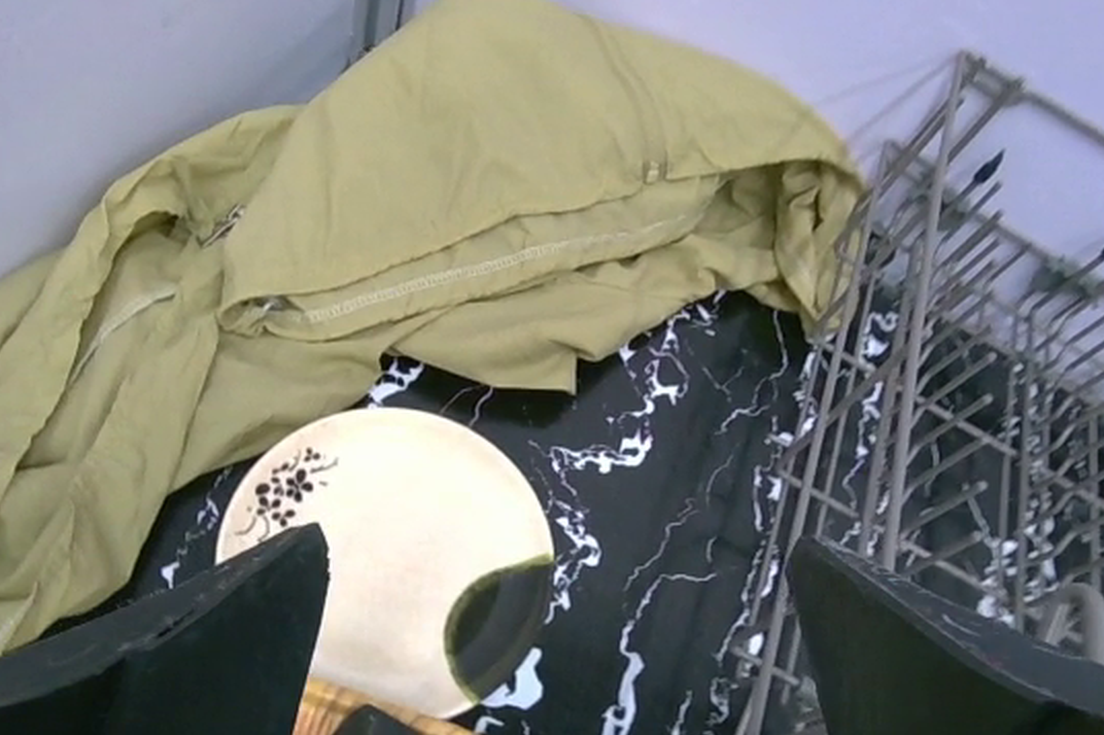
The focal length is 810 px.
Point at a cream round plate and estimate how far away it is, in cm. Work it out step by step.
Pixel: (435, 526)
Endpoints: (301, 430), (502, 680)
Apparent span = √((502 − 301)² + (680 − 430)²) = 321 px
Actual span ≈ 15.1 cm
Depth = focal length × actual span ÷ apparent span = 810 × 15.1 ÷ 321 = 38.1 cm
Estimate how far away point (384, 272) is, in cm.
43.2
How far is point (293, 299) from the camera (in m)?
0.410
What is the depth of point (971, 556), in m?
0.507
